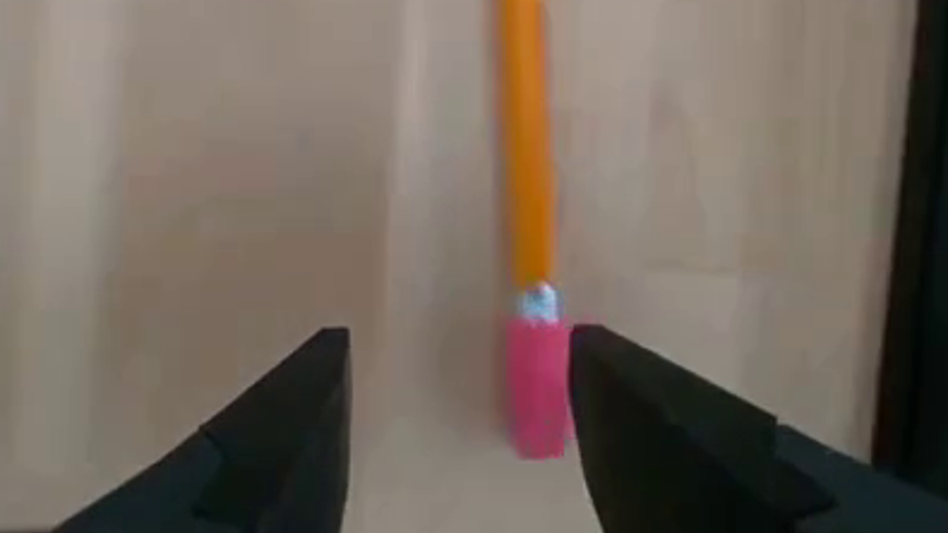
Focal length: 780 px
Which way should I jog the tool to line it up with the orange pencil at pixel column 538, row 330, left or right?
Right.
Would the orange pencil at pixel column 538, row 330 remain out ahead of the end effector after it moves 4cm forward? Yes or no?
No.
